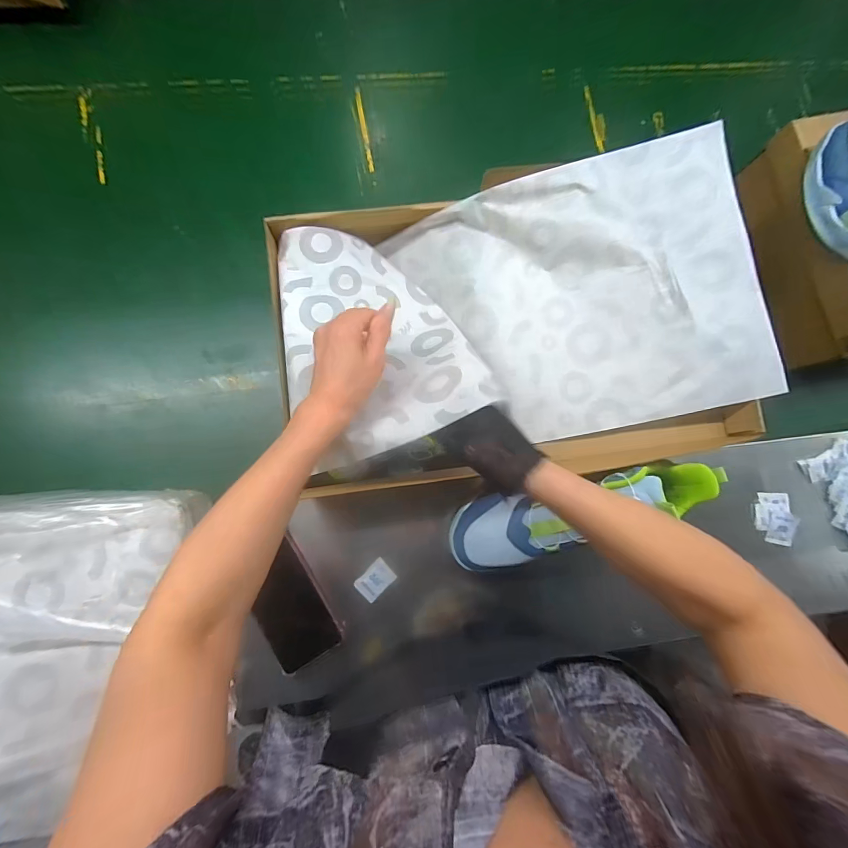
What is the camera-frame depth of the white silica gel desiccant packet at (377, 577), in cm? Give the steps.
Edge pixels: (389, 566), (360, 595)
Physical span parallel to the image plane ~ 5.0 cm
Span in the image = sqrt((389 - 360)**2 + (595 - 566)**2) = 41 px
Focal length ~ 410 px
Depth = focal length * physical span / span in the image = 410 * 5.0 / 41 = 50.0 cm
